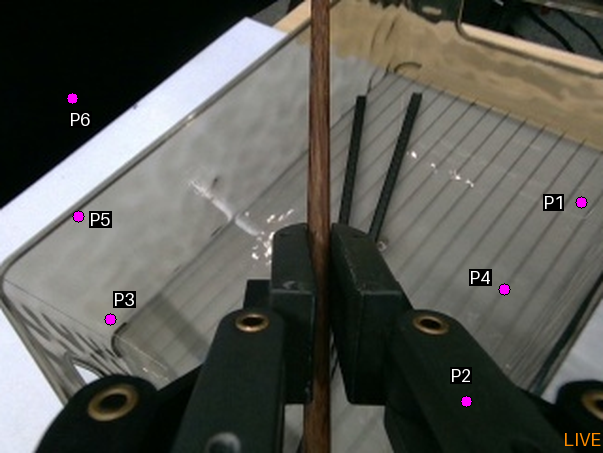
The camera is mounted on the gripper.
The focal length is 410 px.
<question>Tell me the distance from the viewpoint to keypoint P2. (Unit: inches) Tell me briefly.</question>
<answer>Somewhere near 2.1 inches.</answer>
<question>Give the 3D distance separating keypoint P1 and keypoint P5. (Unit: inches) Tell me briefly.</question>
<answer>About 9.1 inches apart.</answer>
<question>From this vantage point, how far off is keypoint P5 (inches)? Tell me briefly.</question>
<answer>Depth: 6.1 inches.</answer>
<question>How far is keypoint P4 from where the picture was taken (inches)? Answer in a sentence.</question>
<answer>Keypoint P4 sits about 7.5 inches away.</answer>
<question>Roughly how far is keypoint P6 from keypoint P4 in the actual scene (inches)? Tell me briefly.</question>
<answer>Looks like 13.5 inches.</answer>
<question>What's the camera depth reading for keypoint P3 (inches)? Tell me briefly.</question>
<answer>7.7 inches, roughly.</answer>
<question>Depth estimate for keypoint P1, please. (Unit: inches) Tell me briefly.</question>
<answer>About 8.2 inches from the camera.</answer>
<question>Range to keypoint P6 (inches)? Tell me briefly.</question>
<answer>Close to 12.9 inches.</answer>
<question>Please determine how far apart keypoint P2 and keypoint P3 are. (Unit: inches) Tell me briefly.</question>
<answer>Roughly 7.3 inches.</answer>
